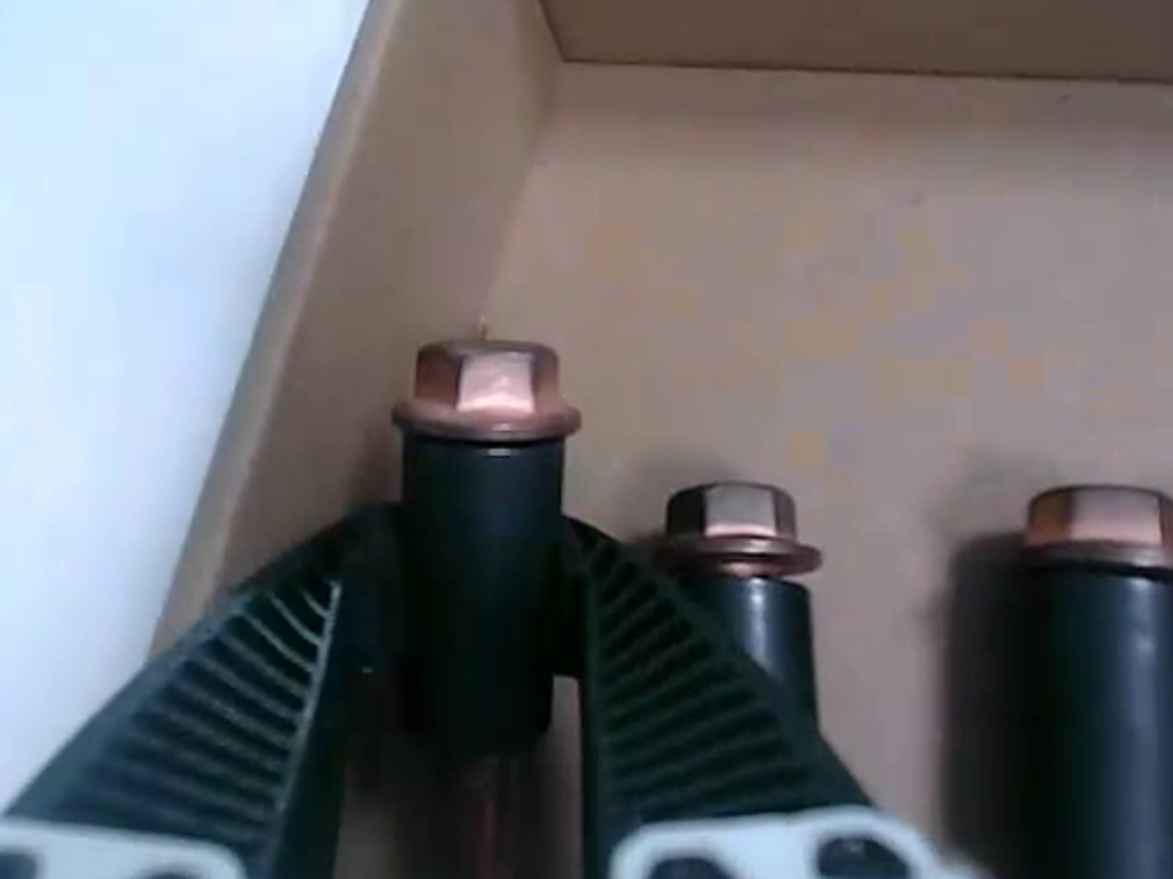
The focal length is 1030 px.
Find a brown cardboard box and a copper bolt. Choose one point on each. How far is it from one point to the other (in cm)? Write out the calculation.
Brown cardboard box: at (918, 302), depth: about 17.4 cm
Copper bolt: at (484, 390), depth: about 12.6 cm
Gap across the image: about 7.3 cm
Depth gap = 17.4 - 12.6 = 4.8 cm
Straight-line distance = sqrt(gap across the image^2 + depth gap^2) = sqrt(7.3^2 + 4.8^2) = 8.7 cm
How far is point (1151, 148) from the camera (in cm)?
17.2
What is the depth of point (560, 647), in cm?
13.2
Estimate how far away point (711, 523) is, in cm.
14.6
